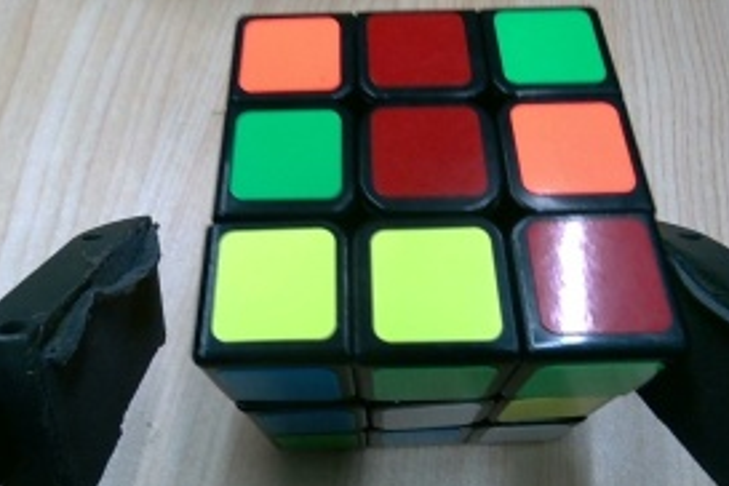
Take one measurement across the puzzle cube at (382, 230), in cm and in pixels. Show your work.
Actual size ≈ 5.2 cm
Opposite edges: (208, 235), (649, 223)
Size in the image = √((649 − 208)² + (235 − 223)²) = 441 px
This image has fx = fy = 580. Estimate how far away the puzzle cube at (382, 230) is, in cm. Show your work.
Depth = focal length × actual size ÷ size in the image = 580 × 5.2 ÷ 441 = 6.8 cm
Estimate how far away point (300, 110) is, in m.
0.08
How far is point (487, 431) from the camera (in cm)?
10.3
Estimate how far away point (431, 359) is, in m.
0.06
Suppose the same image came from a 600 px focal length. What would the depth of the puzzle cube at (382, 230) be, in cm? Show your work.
Depth = focal length × actual size ÷ size in the image = 600 × 5.2 ÷ 441 = 7.1 cm
